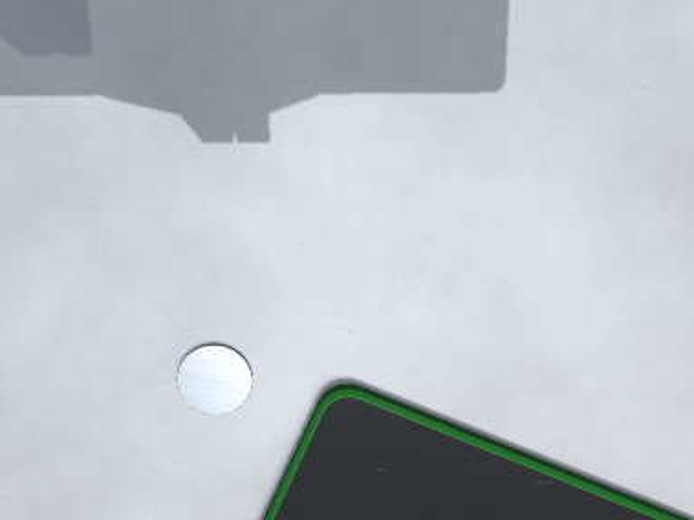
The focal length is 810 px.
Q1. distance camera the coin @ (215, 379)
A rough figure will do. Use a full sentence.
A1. Along the camera's viewing axis, the coin @ (215, 379) is 0.26 m out.

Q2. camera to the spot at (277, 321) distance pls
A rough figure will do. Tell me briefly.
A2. The spot at (277, 321) sits 0.25 m from the camera.

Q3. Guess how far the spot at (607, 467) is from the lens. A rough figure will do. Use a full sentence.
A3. As far as I can tell, the spot at (607, 467) is 0.27 m from the camera.

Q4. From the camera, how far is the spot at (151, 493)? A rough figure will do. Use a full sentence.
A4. From the viewpoint of this photo, the spot at (151, 493) is 0.27 m away.

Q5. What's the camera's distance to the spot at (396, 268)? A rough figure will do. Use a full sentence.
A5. The photo places the spot at (396, 268) at a depth of 0.25 m.

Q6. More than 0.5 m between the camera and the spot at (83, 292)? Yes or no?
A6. no

